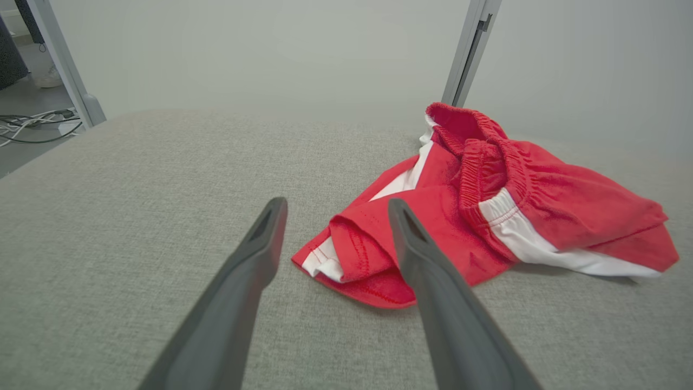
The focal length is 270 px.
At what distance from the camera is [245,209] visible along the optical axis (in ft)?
0.704

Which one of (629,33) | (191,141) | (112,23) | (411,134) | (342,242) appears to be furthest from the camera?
(112,23)

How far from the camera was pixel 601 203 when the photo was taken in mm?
178

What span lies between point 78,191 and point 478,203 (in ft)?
1.107

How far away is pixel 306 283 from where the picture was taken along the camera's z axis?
169 millimetres

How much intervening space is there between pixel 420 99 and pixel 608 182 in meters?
0.508

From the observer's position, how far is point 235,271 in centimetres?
7.3

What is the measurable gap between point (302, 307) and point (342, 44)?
1.920 feet

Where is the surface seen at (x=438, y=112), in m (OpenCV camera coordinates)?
(0.106, -0.087, 0.303)

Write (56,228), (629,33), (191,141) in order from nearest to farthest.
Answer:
(56,228), (191,141), (629,33)

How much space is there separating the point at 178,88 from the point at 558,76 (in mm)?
939

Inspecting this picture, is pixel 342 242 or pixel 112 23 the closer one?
pixel 342 242

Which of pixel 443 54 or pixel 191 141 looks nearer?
pixel 191 141

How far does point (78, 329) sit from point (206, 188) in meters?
0.125

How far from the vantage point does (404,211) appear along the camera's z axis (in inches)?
3.68

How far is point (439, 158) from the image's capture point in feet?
0.876

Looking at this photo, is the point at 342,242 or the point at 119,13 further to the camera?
the point at 119,13

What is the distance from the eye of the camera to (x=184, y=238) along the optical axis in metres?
0.189

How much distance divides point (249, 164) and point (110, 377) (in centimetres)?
18.6

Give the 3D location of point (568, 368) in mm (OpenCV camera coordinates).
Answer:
(124, 101, 140)

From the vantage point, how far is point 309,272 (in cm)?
17.2

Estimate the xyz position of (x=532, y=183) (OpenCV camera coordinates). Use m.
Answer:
(0.136, -0.003, 0.191)

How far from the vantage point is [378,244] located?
0.169 meters
